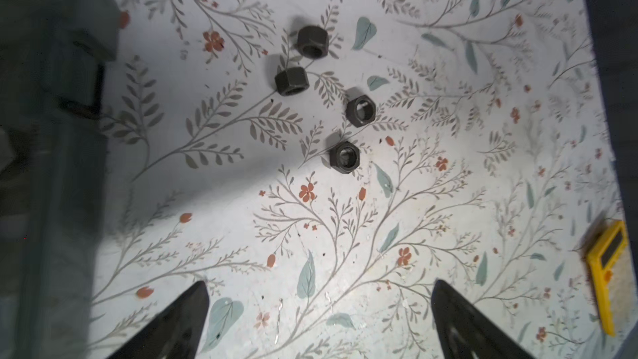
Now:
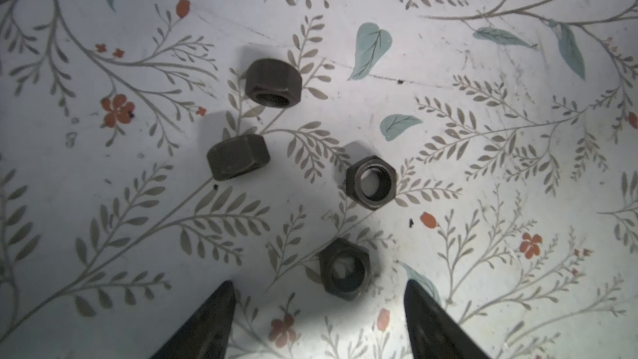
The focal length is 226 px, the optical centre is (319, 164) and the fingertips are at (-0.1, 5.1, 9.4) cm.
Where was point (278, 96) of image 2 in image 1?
[317, 49]
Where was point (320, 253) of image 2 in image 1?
[330, 150]
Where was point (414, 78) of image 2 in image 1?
[387, 56]
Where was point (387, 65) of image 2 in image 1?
[373, 45]
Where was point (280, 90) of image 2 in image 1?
[320, 45]
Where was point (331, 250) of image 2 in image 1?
[339, 146]
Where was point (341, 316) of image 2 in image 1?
[340, 188]
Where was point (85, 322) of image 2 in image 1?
[191, 171]
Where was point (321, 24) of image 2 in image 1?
[337, 12]
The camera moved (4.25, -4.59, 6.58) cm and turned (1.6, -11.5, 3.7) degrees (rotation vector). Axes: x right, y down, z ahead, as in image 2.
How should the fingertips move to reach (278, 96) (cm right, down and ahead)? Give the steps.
Match in image 1: (317, 49)
Lens distortion: small
Corrected for the turn = (317, 49) rotated by (-1.6, 11.5, -3.7) degrees = (355, 54)
Parallax in x = 355 − 278 = 77 px
Pixels from centre = 355 − 319 = 36 px
Depth = (focal length × move right − pixels from centre × move ahead) ÷ parallax = (226 × 4.25 − 36 × 6.58) ÷ 77 = (960.5 − 236.88) ÷ 77 = 723.62 ÷ 77 = 9.4 cm
Right of the camera = (x − centre x) × depth ÷ focal length = (278 − 319) × 9.4 ÷ 226 = -1.7 cm
Down from the camera = (y − centre y) × depth ÷ focal length = (96 − 164) × 9.4 ÷ 226 = -2.8 cm
Offset = (right, down, depth) − fingertips = (-1.7, -2.8, 9.4) − (-0.1, 5.1, 9.4) = (-1.6, -7.9, 0.0) cm
Between the fingers? no
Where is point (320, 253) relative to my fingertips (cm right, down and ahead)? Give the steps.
Match in image 1: (330, 150)
Lens distortion: small
Corrected for the turn = (330, 150) rotated by (-1.6, 11.5, -3.7) degrees = (376, 154)
Parallax in y = 154 − 253 = -99 px
Pixels from centre = 154 − 164 = -10 px
Depth = (focal length × move down − pixels from centre × move ahead) ÷ parallax = (226 × (-4.59) − (-10) × 6.58) ÷ (-99) = (-1037.34 − (-65.8)) ÷ (-99) = -971.54 ÷ (-99) = 9.8 cm
Right of the camera ≈ 0.1 cm
Down from the camera ≈ 3.6 cm
Offset = (right, down, depth) − fingertips = (0.1, 3.6, 9.8) − (-0.1, 5.1, 9.4) = (0.2, -1.5, 0.4) cm
Between the fingers? maybe
